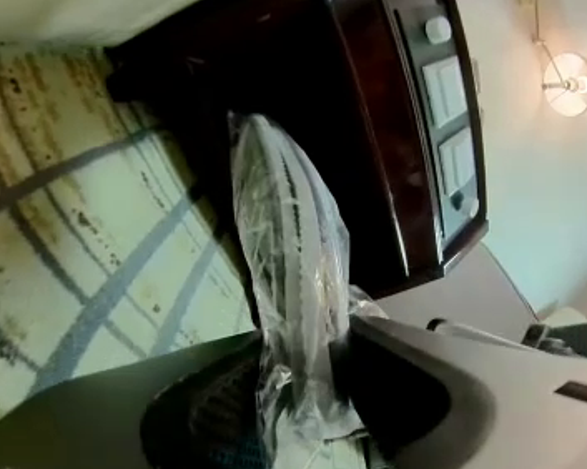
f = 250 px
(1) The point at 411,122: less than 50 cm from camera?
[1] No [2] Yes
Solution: 2
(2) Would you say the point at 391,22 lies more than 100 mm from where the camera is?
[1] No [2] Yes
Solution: 2
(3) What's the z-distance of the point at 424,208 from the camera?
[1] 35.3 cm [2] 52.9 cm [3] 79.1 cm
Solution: 1
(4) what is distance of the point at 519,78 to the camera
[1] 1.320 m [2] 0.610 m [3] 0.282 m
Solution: 2
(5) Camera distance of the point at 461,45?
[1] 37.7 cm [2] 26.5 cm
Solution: 2
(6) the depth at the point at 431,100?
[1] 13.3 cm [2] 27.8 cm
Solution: 2
